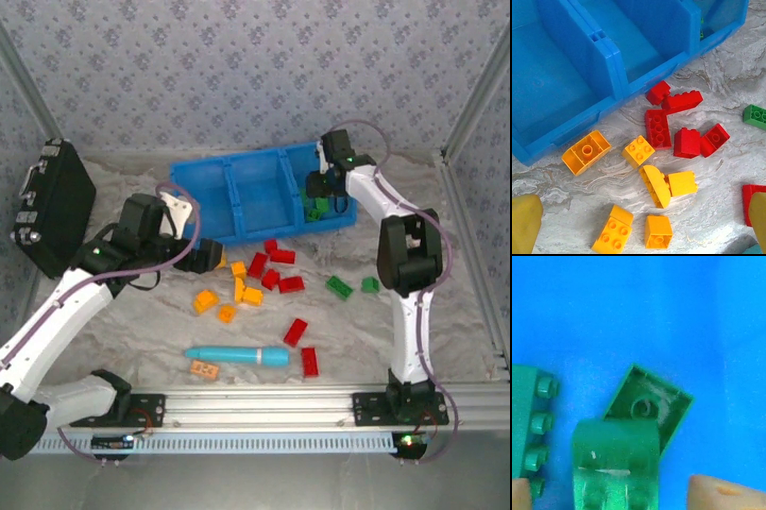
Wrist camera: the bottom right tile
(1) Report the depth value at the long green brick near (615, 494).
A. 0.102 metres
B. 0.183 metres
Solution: A
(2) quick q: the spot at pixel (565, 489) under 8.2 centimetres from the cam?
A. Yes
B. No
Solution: B
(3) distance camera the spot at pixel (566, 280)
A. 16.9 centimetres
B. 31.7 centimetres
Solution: A
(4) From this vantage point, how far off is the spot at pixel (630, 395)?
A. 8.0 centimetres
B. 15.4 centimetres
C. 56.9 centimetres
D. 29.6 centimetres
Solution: B
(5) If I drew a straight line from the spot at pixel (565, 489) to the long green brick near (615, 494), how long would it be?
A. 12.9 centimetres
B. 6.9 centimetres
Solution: B
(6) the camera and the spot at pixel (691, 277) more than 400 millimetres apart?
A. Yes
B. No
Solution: B
